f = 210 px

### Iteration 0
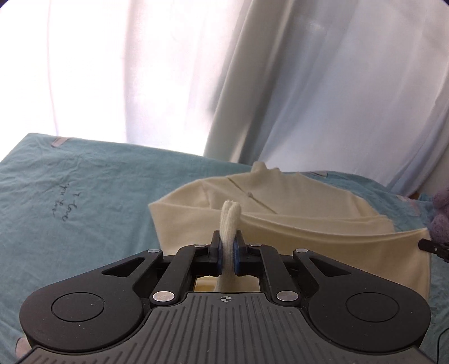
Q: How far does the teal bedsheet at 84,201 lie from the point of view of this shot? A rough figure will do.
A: 11 in, roughly.
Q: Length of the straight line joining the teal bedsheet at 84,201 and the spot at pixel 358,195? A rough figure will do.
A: 22 in
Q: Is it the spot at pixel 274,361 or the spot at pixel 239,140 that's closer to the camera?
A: The spot at pixel 274,361 is in front.
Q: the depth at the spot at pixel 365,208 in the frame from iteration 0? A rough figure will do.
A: I'd say 15 in.
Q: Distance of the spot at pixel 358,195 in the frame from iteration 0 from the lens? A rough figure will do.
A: The camera is 17 in from the spot at pixel 358,195 in the frame from iteration 0.

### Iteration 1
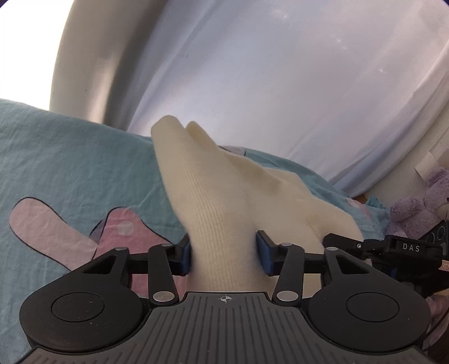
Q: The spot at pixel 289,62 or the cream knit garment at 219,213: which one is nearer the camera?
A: The cream knit garment at 219,213 is in front.
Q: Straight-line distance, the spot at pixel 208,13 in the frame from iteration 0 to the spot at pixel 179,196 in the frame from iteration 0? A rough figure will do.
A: Straight line: 12 in.
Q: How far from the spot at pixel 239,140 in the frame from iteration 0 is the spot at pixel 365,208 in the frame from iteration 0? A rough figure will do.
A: Looks like 13 in.
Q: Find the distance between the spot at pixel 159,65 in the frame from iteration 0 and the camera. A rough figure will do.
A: Looks like 13 in.
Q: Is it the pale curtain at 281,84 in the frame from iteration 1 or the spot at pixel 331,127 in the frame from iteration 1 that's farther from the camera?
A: The spot at pixel 331,127 in the frame from iteration 1.
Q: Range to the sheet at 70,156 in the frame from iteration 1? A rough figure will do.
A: Maybe 6 in.
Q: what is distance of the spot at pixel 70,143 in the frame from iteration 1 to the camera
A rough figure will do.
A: Approximately 6 in.
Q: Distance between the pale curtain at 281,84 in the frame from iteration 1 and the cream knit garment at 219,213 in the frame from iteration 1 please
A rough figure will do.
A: Estimated: 11 in.
